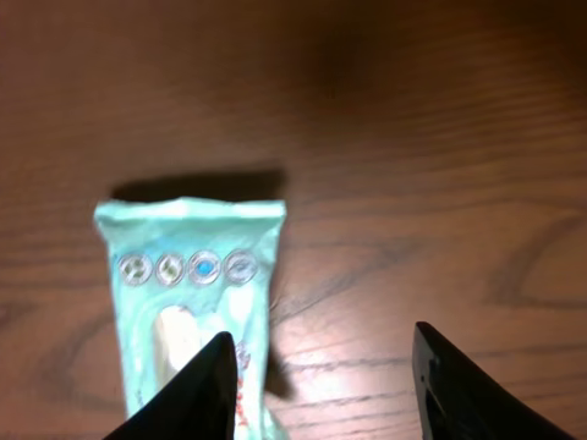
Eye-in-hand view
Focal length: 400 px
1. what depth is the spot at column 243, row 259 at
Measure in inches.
7.2 inches
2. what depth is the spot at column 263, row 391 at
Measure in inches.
8.3 inches
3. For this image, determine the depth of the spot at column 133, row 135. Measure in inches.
7.6 inches
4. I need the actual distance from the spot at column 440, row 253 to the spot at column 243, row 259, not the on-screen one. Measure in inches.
3.9 inches
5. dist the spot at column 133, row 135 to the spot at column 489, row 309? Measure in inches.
7.8 inches
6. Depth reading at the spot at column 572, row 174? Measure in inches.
7.4 inches
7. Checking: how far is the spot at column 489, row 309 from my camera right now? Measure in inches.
8.0 inches
